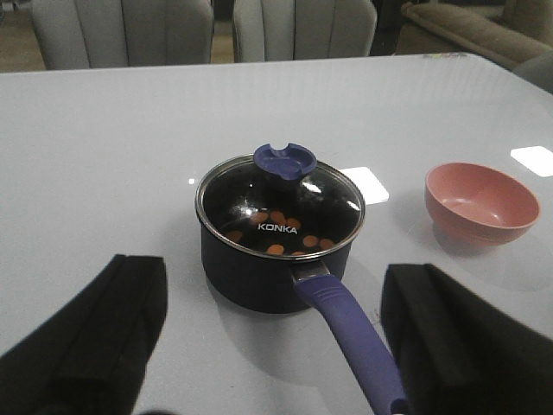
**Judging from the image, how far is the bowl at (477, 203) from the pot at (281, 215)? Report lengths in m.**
Just about 0.306 meters.

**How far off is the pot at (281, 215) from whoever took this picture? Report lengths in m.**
Depth: 0.390 meters.

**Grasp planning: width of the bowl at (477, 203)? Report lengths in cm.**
About 12.6 centimeters across.

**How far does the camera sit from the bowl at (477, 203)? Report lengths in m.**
It's 0.556 meters away.

